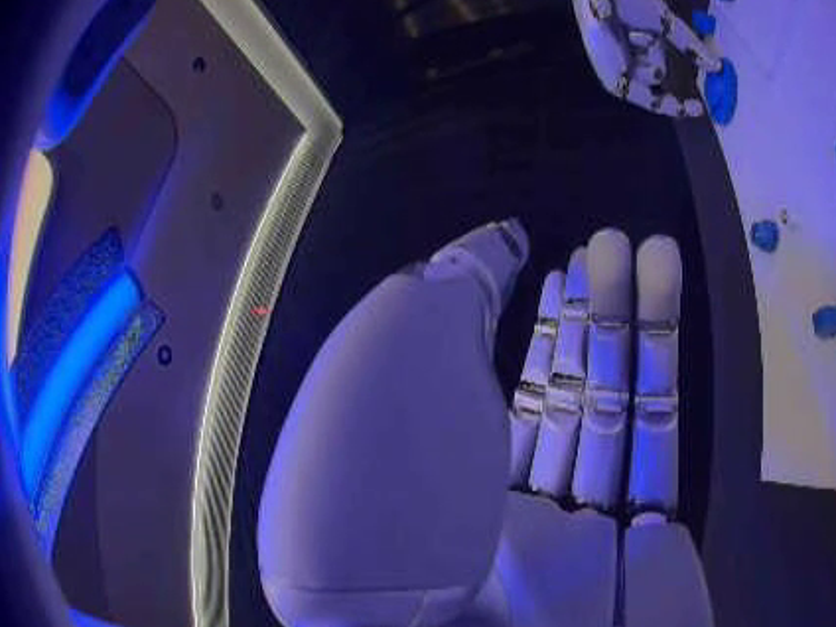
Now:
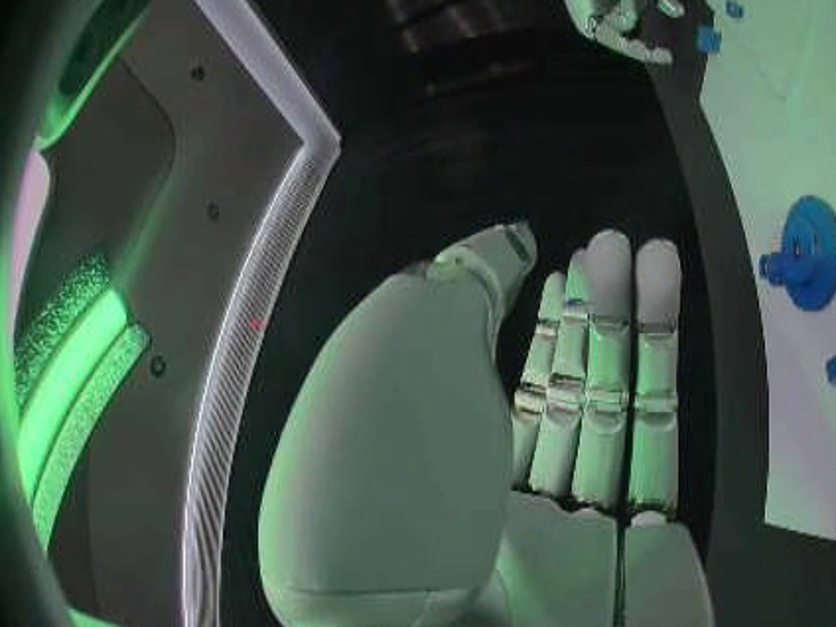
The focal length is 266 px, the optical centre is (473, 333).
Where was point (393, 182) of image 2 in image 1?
[395, 167]
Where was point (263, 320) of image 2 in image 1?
[267, 309]
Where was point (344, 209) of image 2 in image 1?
[346, 196]
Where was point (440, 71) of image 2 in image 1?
[441, 57]
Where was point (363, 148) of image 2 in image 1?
[365, 134]
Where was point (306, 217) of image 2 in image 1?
[309, 205]
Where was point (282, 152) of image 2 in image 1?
[284, 141]
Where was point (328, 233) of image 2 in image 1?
[331, 220]
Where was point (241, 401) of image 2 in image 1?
[247, 389]
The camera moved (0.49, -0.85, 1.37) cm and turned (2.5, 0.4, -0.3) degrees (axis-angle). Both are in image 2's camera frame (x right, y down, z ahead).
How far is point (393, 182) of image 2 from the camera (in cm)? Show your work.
Same point in image 1: (395, 167)
Lens distortion: too large to triangulate
Depth: about 102.1 cm
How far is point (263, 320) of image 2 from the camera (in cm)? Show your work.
Same point in image 1: (267, 309)
Lens distortion: too large to triangulate
Depth: about 94.2 cm
